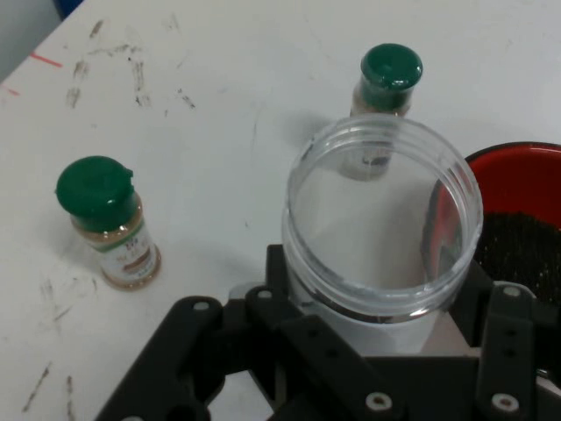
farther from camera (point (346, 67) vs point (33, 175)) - Point (346, 67)
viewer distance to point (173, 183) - 15.6 in
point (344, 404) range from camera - 3.7 in
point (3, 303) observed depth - 13.6 in
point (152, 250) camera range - 13.3 in
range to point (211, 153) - 16.2 in
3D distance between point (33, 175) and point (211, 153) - 5.2 in
